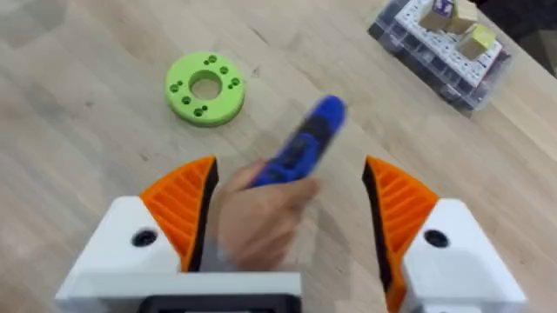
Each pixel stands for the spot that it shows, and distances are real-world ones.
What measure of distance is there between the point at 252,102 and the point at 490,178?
0.310 meters

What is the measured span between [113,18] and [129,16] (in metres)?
0.017

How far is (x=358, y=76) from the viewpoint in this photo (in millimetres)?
384

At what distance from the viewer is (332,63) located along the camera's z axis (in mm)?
382

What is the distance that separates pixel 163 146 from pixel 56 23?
17.8 cm

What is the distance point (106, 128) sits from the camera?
1.095 ft

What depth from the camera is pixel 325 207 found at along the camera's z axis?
39.1 cm

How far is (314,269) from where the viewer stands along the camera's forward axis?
13.86 inches

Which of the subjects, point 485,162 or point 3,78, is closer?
point 3,78

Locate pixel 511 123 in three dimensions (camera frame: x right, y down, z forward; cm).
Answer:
(28.2, -3.5, 39.1)

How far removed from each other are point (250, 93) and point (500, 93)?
1.002 feet

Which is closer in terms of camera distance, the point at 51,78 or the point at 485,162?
the point at 51,78

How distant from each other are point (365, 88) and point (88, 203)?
325mm

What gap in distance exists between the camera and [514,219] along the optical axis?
402mm

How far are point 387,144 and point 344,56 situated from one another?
0.391 ft

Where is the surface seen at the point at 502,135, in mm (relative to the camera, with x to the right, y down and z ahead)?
(272, -21, 393)

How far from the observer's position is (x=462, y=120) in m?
0.390

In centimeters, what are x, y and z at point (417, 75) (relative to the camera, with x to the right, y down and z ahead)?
(16.3, -9.3, 38.5)

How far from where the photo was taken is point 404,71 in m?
0.385

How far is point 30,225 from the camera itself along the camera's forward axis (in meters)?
0.290

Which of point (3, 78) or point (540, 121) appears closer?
point (3, 78)
